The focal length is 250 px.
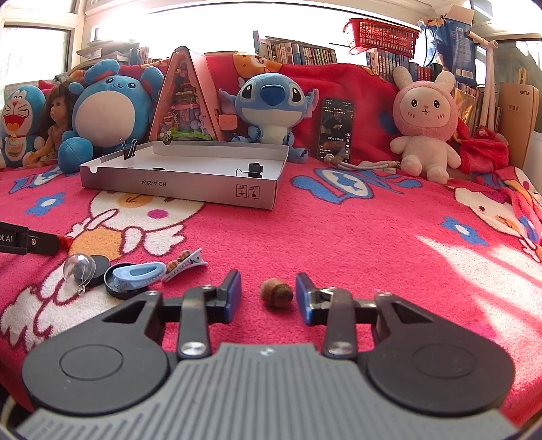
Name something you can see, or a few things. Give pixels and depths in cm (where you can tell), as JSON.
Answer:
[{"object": "brown acorn", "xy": [277, 292], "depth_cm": 14.9}, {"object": "clear ball", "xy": [78, 267]}, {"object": "phone", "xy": [335, 128], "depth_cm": 54.0}]

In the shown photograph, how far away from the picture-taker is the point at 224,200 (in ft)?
0.93

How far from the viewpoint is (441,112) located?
1.383 ft

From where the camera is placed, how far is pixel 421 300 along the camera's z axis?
0.505ft

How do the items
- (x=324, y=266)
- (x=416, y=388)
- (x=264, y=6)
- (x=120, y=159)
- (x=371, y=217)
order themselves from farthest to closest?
(x=264, y=6)
(x=120, y=159)
(x=371, y=217)
(x=324, y=266)
(x=416, y=388)

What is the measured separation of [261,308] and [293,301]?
0.02 meters

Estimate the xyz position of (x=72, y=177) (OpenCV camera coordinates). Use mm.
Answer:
(-342, -66, 342)

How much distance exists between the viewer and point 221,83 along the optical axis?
536 millimetres

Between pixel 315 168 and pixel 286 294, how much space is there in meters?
0.34

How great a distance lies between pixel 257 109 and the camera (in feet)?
1.51

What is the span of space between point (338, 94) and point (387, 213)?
381 mm

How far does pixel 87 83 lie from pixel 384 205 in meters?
0.66

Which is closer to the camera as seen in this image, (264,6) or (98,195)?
(98,195)

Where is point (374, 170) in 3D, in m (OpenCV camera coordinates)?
(0.216, -0.093, 0.476)

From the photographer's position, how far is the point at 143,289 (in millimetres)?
153

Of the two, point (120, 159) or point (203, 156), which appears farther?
point (203, 156)

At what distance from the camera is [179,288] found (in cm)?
16.2

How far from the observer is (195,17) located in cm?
64.2
